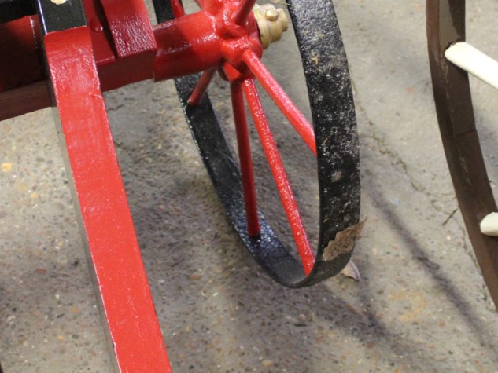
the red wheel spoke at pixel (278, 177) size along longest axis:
0.9 feet.
